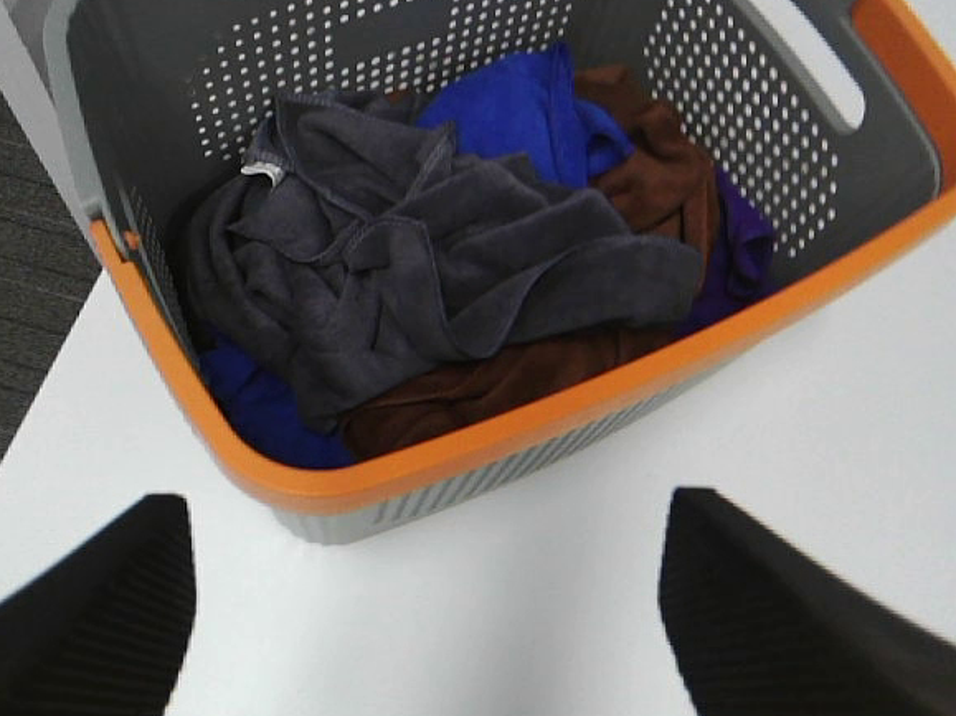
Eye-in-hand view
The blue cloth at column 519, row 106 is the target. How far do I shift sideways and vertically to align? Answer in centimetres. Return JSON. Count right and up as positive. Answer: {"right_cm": 6.3, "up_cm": 2.6}
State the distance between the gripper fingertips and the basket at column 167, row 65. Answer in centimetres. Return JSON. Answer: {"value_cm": 36.8}
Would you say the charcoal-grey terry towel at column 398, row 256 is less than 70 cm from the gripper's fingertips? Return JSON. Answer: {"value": true}
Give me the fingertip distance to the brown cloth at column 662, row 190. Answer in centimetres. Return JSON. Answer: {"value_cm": 40.2}
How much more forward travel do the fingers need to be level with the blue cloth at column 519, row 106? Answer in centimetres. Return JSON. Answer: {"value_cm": 41.3}
